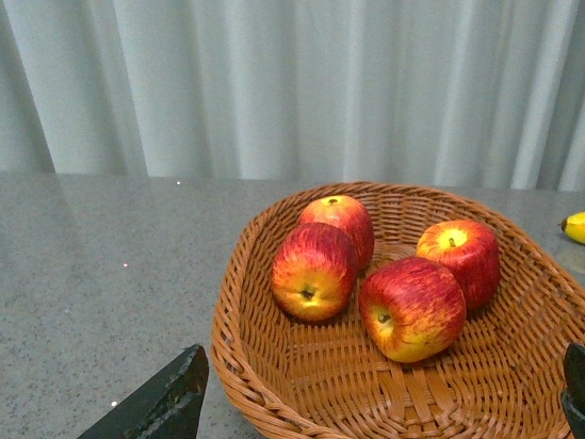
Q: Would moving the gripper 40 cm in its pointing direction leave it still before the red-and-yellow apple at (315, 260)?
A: No
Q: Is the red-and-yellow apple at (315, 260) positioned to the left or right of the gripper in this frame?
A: Left
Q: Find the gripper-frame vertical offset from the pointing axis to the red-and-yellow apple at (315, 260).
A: Down by 8.0 cm
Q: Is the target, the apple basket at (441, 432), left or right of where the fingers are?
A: Right
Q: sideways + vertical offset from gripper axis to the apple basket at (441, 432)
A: Right by 4.9 cm, down by 13.8 cm
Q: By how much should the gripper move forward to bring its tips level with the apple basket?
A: 8.5 cm
